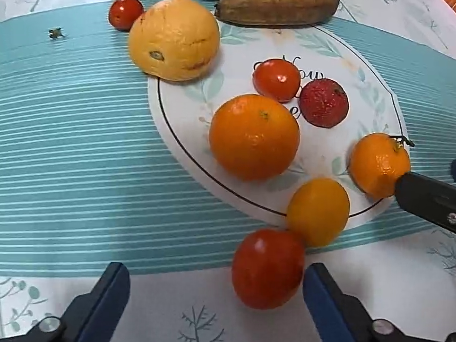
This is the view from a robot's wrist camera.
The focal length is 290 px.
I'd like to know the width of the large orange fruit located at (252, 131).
1.8 inches

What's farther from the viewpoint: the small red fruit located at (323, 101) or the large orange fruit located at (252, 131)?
the small red fruit

